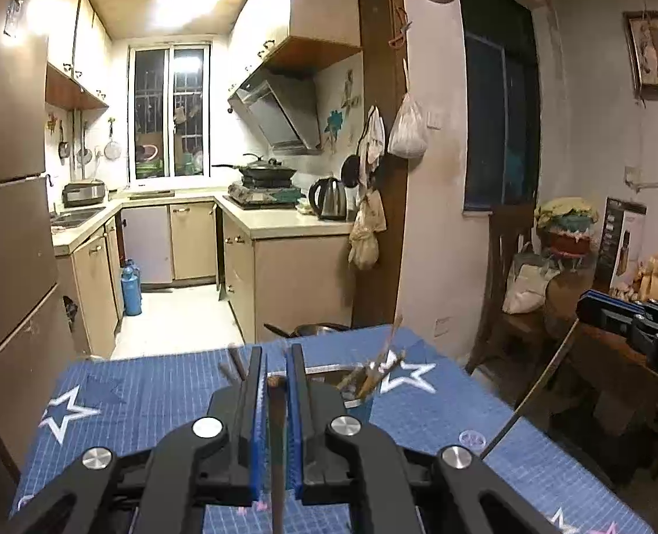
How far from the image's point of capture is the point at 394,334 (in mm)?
789

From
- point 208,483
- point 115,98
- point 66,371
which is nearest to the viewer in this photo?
point 208,483

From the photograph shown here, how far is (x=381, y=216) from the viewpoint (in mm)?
1504

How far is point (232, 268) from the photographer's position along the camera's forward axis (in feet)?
7.434

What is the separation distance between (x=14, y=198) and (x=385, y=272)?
1433 millimetres

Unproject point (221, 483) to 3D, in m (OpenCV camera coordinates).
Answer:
(-0.021, 0.047, 0.063)

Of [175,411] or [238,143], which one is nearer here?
[175,411]

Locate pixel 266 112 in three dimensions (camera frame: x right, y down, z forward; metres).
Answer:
(-0.414, -1.096, 2.340)

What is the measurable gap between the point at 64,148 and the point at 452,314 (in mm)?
3142

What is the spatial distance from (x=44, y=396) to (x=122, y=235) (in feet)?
7.155

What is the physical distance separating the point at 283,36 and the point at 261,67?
52.8 centimetres

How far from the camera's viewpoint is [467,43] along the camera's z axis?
146.8cm

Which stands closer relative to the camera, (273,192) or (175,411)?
(175,411)

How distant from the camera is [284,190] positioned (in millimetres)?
2101

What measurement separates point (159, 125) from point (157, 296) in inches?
64.28

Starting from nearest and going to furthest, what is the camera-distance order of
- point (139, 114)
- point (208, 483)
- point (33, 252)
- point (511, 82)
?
point (208, 483) < point (33, 252) < point (511, 82) < point (139, 114)

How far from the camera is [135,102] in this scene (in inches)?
107.73

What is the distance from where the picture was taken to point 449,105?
4.675 ft

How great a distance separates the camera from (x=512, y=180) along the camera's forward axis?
1.884 meters

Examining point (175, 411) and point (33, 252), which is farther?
point (33, 252)

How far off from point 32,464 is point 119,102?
10.685ft

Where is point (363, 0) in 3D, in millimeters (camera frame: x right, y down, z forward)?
(216, -1271, 1357)

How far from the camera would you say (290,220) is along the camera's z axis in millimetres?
1732
